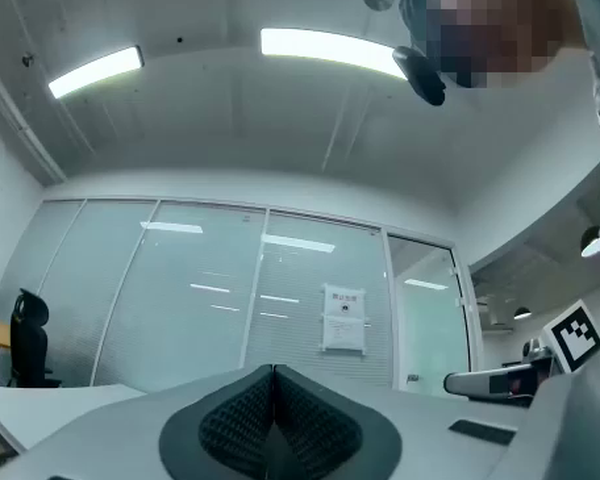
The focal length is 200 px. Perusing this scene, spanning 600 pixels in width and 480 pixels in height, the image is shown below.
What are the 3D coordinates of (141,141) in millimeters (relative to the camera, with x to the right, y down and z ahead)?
(-2516, -1743, 2565)

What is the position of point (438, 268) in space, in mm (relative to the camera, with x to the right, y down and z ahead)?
(1636, 291, 2124)

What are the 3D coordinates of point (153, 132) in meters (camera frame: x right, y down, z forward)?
(-2.247, -1.825, 2.536)

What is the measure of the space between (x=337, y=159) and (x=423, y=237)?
1491mm

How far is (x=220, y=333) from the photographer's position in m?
1.282

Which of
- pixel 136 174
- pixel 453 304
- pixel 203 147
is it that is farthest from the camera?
pixel 203 147

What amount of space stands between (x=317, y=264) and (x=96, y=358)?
2106mm

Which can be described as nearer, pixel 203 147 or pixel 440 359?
pixel 440 359

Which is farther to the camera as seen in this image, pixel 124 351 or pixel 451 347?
pixel 451 347

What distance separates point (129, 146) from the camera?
247.0 cm

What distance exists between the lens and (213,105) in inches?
93.98

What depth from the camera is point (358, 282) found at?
1749 mm

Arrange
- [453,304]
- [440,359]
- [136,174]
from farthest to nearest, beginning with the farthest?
1. [136,174]
2. [453,304]
3. [440,359]

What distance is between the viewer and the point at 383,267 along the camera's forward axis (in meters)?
1.890

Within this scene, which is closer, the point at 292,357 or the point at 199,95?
the point at 292,357

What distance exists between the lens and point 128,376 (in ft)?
3.082

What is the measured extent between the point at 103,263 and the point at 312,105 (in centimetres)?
307.2

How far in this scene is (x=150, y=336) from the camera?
1156 millimetres

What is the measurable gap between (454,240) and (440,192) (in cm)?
89.9

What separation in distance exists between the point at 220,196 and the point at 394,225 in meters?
1.951

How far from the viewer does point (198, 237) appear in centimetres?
172.0

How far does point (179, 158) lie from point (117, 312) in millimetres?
2086

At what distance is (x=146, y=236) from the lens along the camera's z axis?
5.385ft
